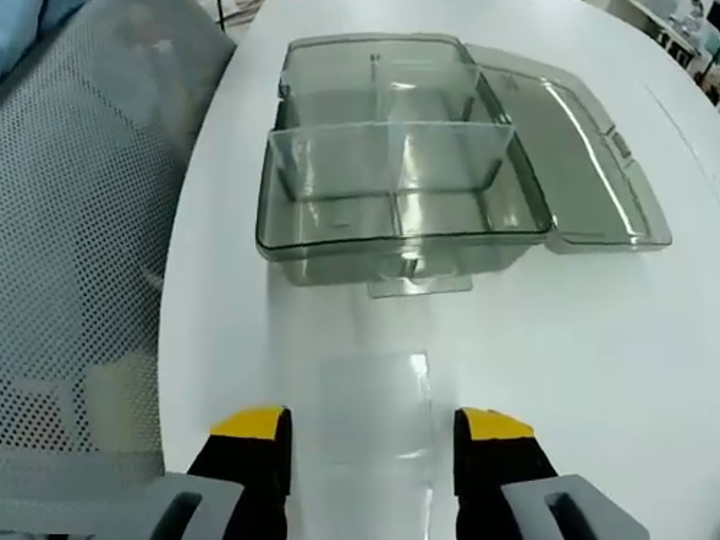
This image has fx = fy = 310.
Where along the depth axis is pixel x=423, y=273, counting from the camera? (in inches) 5.5 inches.
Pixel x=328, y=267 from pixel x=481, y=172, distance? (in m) 0.098 meters.
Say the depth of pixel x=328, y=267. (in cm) 12.1 centimeters.
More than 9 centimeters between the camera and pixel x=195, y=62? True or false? True.
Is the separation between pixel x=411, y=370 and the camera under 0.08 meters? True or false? False.
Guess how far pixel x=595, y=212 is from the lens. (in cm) 12.8 centimeters.
